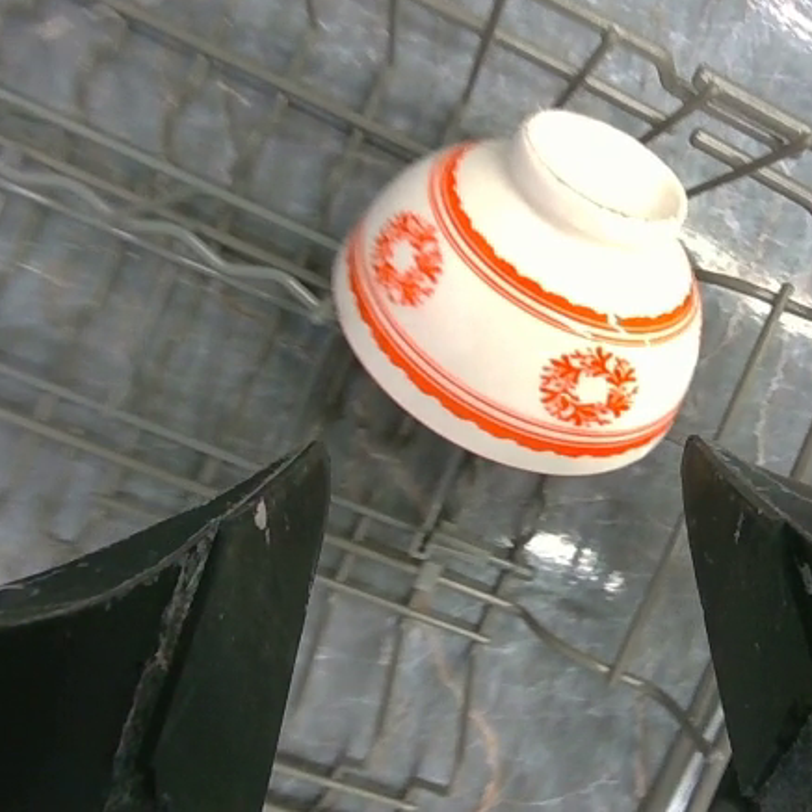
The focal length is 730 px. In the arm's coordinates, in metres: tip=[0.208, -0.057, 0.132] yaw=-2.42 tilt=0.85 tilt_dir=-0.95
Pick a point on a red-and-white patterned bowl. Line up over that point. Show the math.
Red-and-white patterned bowl: pixel (515, 292)
Spot straight below the gripper: (491, 439)
Error right in the picture ≈ 0.006 m
Error up in the picture ≈ 0.036 m
Picture right, in the arm's axes = (cos(yaw), sin(yaw)) = (cos(-2.42), sin(-2.42)) = (-0.751, -0.661)
Picture up, in the arm's axes = (-sin(yaw), cos(yaw)) = (0.661, -0.751)
Move = error right × picture right + error up × picture up = 0.006 × (-0.751, -0.661) + 0.036 × (0.661, -0.751) = (0.019, -0.031) m
Goal = tip + move = (0.208, -0.057) + (0.019, -0.031) = (0.227, -0.088) m
Length of the move = √(0.019² + (-0.031)²) = 0.036 m
Lined up to begin with (within 0.02 m)? 0.036 ≥ 0.02, so no
